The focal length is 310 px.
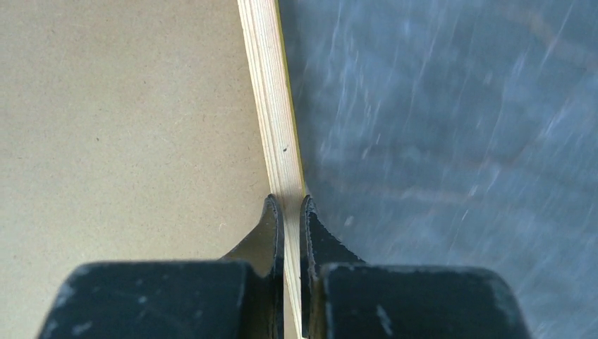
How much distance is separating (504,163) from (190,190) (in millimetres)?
167

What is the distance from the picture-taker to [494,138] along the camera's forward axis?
156 millimetres

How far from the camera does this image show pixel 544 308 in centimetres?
18.4

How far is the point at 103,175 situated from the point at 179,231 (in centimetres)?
5.0

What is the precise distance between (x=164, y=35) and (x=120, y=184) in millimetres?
81

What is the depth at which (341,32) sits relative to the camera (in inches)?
5.65

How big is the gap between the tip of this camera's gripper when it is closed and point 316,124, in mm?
42

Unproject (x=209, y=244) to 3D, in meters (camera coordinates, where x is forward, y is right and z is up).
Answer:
(0.173, -0.050, -0.042)

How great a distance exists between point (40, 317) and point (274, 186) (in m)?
0.177

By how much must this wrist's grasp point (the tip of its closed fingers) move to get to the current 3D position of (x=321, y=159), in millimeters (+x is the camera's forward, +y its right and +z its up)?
(12, 14, 22)

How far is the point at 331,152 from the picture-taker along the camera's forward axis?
0.160 metres

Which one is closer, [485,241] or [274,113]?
[274,113]

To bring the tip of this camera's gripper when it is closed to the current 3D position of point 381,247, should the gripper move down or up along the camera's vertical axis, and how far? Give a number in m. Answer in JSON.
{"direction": "down", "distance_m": 0.027}

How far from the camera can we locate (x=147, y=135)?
0.510ft

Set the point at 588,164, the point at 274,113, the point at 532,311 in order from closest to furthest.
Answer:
the point at 274,113
the point at 588,164
the point at 532,311

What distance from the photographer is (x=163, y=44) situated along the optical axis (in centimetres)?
14.4

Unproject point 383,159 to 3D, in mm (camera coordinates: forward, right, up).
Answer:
(160, 45, 6)

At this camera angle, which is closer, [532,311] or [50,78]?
[50,78]

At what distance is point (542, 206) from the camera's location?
165 mm

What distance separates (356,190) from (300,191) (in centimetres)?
3.7

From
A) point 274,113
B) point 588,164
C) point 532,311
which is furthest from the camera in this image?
point 532,311

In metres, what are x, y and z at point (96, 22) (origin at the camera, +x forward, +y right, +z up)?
(0.142, -0.094, 0.069)

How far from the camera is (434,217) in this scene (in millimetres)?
169

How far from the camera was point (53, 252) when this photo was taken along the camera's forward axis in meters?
0.175

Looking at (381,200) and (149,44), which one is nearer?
(149,44)

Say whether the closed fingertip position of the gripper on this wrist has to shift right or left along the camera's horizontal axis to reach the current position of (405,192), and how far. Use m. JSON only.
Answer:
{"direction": "right", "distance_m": 0.060}

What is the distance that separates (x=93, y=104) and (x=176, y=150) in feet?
0.151
